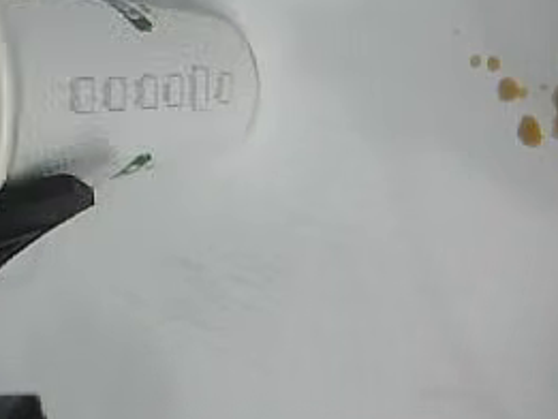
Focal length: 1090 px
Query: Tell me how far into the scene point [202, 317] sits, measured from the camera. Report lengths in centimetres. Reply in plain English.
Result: Along the camera's viewing axis, point [202, 317] is 43.4 cm out.
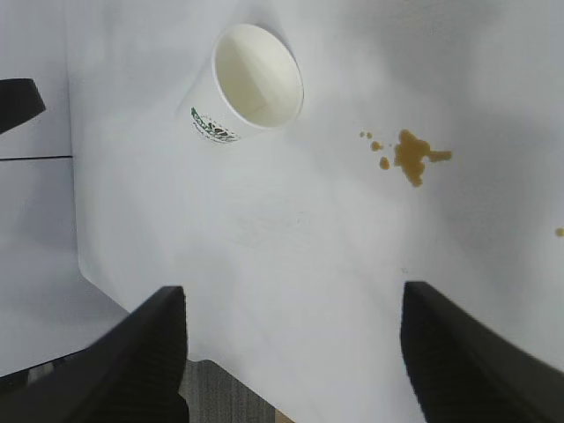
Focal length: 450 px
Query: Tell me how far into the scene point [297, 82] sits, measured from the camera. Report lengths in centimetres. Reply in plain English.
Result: Along the camera's viewing axis, point [297, 82] is 37.3 cm out.
